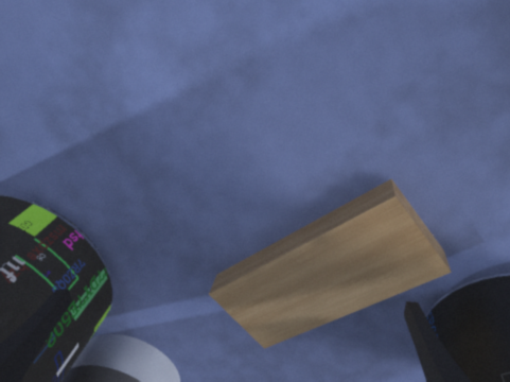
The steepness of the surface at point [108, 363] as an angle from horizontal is 89°.
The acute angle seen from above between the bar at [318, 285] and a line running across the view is 40°.
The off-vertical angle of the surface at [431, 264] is 90°.
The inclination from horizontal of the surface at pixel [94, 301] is 90°.
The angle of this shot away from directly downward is 33°.
